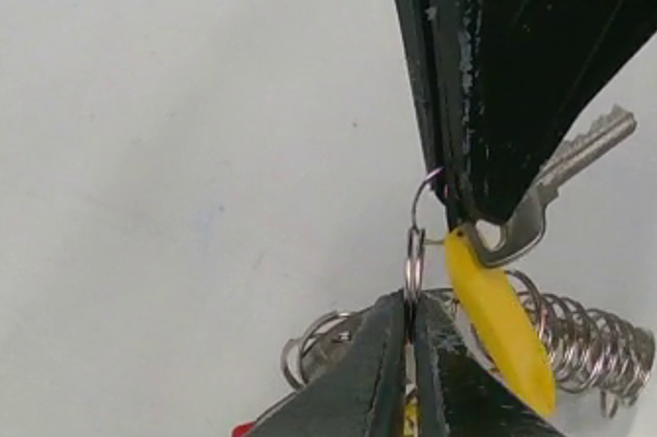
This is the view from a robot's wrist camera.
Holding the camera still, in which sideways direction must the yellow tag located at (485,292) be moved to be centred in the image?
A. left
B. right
A

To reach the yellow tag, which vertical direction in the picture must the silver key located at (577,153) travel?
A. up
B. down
B

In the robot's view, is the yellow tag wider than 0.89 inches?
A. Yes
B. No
B

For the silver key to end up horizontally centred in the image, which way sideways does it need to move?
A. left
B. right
A

